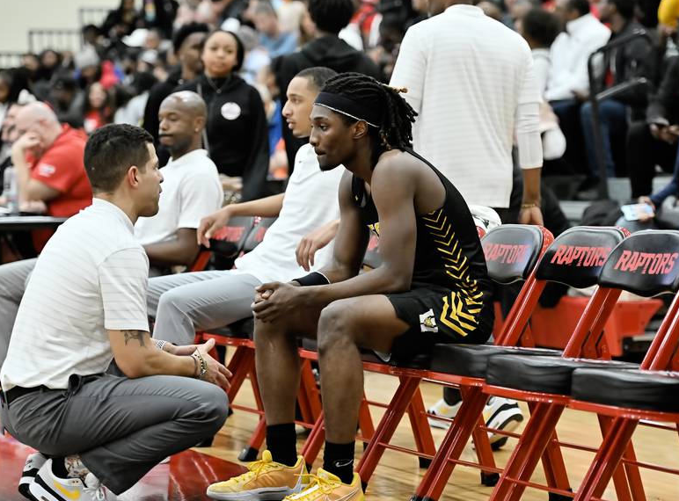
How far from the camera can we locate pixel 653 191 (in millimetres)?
13372

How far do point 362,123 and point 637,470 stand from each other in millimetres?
1406

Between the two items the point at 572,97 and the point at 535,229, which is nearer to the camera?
the point at 535,229

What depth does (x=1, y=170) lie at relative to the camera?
626 inches

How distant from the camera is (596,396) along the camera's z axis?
18.1 ft

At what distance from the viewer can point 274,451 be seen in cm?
714

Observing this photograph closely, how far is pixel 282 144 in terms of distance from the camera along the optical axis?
17.5m

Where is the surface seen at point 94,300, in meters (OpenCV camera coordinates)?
(-0.71, 0.14, 6.42)

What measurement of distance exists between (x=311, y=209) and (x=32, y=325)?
97.0 inches

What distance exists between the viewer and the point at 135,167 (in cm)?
670

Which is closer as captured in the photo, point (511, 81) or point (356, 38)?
point (511, 81)

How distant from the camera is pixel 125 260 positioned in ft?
20.9

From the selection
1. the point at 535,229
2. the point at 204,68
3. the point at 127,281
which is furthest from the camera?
the point at 204,68

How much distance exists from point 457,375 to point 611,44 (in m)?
7.47

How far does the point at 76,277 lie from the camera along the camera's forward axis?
252 inches

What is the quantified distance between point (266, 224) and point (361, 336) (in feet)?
11.1

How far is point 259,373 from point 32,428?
3.05 ft

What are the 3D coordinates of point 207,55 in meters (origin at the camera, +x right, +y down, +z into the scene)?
(-0.71, -1.04, 11.94)

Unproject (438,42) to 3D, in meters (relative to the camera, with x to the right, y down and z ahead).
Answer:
(0.38, -0.79, 8.49)

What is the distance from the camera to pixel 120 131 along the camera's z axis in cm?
670

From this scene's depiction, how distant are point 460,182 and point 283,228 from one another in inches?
30.9

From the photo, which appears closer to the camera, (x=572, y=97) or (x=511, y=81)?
(x=511, y=81)

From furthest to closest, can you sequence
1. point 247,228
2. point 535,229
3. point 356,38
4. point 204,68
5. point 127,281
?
1. point 356,38
2. point 204,68
3. point 247,228
4. point 535,229
5. point 127,281
